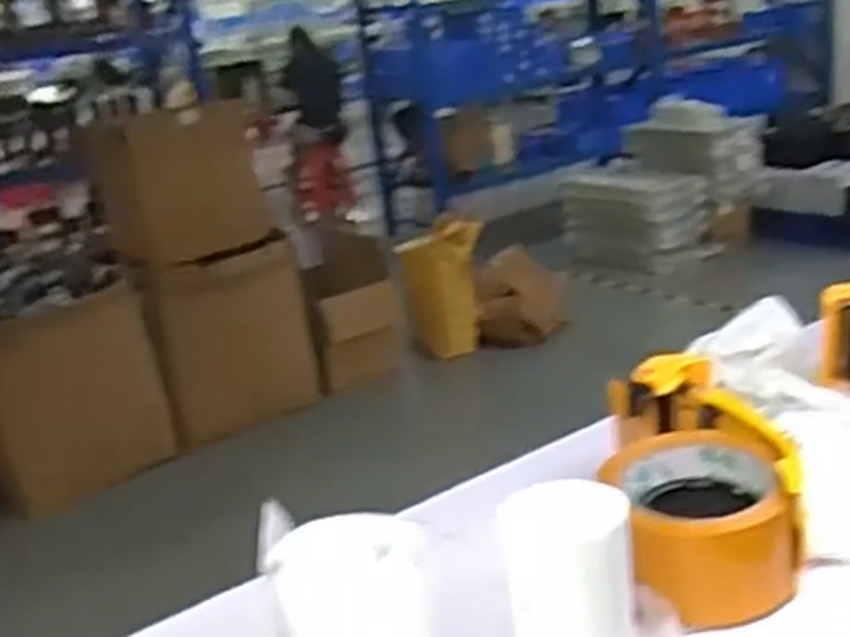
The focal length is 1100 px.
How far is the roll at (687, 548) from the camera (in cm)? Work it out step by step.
Opposite edges: (598, 480), (782, 481)
Actual span ≈ 10.0 cm
Apparent span = sqrt((782 - 598)^2 + (481 - 480)^2) = 184 px
Distance = focal length * actual span / apparent span = 1100 * 10.0 / 184 = 59.8 cm
